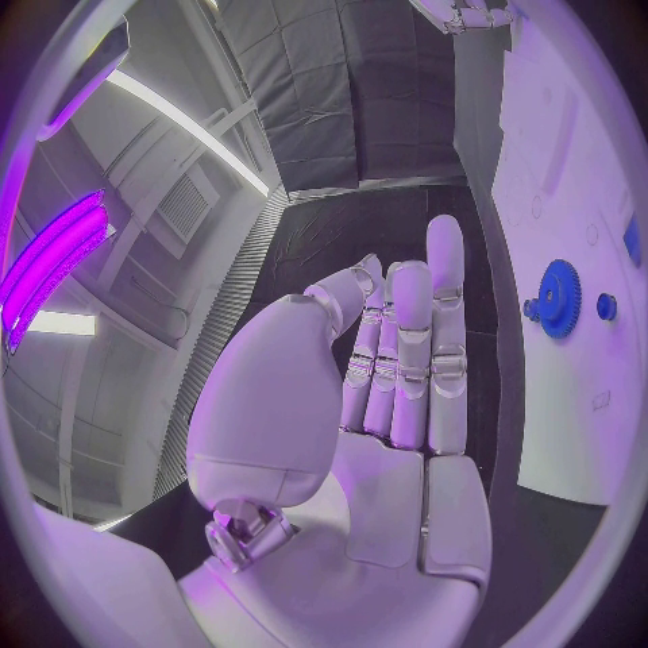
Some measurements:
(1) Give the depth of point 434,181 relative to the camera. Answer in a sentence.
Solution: The distance from the camera to point 434,181 is 1007 millimeters.
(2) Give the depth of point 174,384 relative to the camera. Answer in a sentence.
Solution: The distance from the camera to point 174,384 is 1357 millimeters.
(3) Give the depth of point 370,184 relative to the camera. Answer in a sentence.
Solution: The distance from the camera to point 370,184 is 1212 millimeters.
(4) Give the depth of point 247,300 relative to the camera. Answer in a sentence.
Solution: The distance from the camera to point 247,300 is 1295 millimeters.
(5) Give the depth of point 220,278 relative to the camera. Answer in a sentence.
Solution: The distance from the camera to point 220,278 is 1584 millimeters.
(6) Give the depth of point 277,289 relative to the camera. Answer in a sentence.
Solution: The distance from the camera to point 277,289 is 1194 millimeters.
